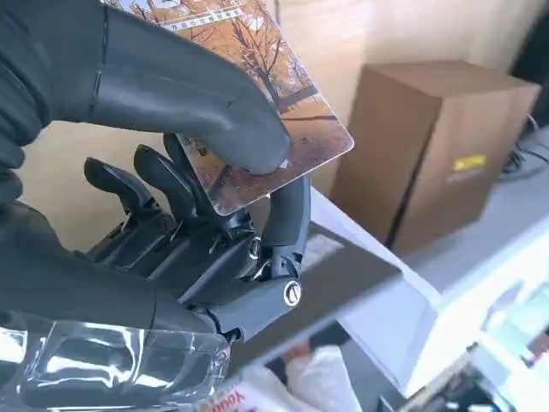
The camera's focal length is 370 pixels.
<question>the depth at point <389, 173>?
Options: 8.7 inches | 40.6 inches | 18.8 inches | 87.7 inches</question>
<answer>18.8 inches</answer>
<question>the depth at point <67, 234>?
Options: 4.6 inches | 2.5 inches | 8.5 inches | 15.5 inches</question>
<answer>15.5 inches</answer>
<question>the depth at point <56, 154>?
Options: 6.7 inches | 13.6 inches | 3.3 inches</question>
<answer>13.6 inches</answer>
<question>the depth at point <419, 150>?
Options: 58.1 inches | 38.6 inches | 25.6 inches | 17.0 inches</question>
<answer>17.0 inches</answer>
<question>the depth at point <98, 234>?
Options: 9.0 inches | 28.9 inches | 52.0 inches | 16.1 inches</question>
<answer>16.1 inches</answer>
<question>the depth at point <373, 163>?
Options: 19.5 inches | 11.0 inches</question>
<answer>19.5 inches</answer>
